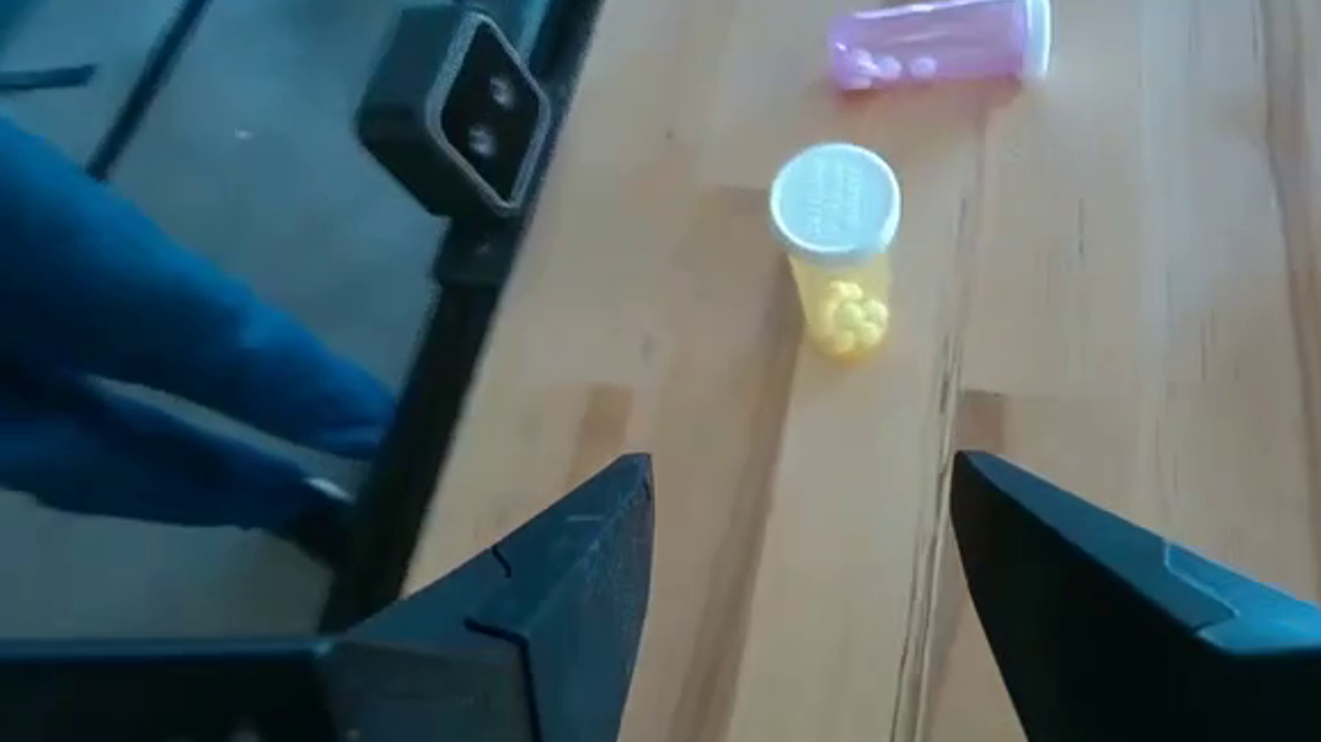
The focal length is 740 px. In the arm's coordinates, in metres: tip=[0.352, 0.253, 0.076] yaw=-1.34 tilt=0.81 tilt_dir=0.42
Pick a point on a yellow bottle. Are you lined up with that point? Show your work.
Yellow bottle: pixel (833, 190)
Going straight down, the gripper lands at: (851, 564)
Error right in the image ≈ 0.004 m
Error up in the image ≈ 0.065 m
Image right, in the arm's axes = (cos(yaw), sin(yaw)) = (cos(-1.34), sin(-1.34)) = (0.229, -0.973)
Image up, in the arm's axes = (-sin(yaw), cos(yaw)) = (0.973, 0.229)
Move = error right * image right + error up * image up = 0.004 * (0.229, -0.973) + 0.065 * (0.973, 0.229) = (0.064, 0.011) m
Target = tip + move = (0.352, 0.253) + (0.064, 0.011) = (0.416, 0.264) m
Distance to move = sqrt(0.064^2 + 0.011^2) = 0.065 m
Lined up (within 0.02 m)? 0.065 >= 0.02, so no
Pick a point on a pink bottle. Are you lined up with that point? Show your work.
Pink bottle: pixel (975, 35)
Going straight down, the gripper lands at: (851, 564)
Error right in the image ≈ 0.046 m
Error up in the image ≈ 0.148 m
Image right, in the arm's axes = (cos(yaw), sin(yaw)) = (cos(-1.34), sin(-1.34)) = (0.229, -0.973)
Image up, in the arm's axes = (-sin(yaw), cos(yaw)) = (0.973, 0.229)
Move = error right * image right + error up * image up = 0.046 * (0.229, -0.973) + 0.148 * (0.973, 0.229) = (0.155, -0.011) m
Target = tip + move = (0.352, 0.253) + (0.155, -0.011) = (0.507, 0.242) m
Distance to move = sqrt(0.155^2 + (-0.011)^2) = 0.155 m
Lined up (within 0.02 m)? 0.155 >= 0.02, so no
